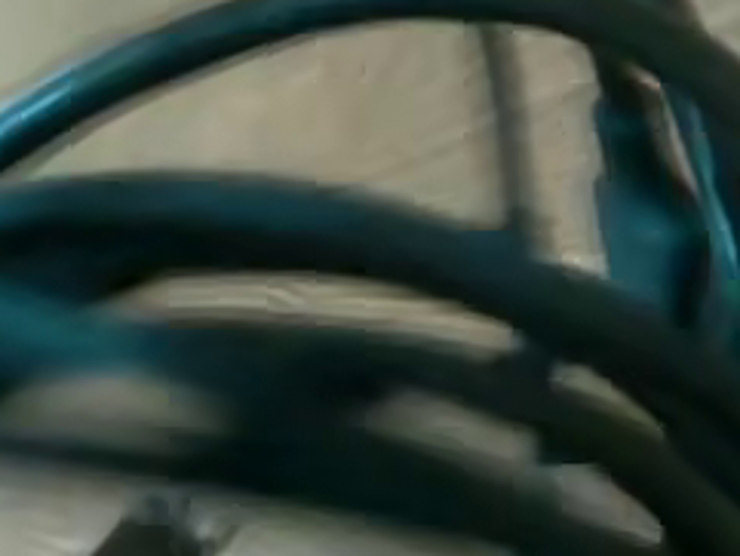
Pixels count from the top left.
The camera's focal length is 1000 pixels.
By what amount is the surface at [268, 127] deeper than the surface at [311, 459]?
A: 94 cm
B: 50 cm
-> B
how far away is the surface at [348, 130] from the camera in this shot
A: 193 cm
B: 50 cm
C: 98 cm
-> B
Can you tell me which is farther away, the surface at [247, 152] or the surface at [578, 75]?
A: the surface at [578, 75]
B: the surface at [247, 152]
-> B
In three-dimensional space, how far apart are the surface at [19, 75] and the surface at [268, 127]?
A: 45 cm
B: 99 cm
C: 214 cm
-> A
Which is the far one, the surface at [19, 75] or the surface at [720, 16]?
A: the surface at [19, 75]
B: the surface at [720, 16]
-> A
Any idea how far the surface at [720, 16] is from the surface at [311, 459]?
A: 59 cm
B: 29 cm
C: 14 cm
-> B
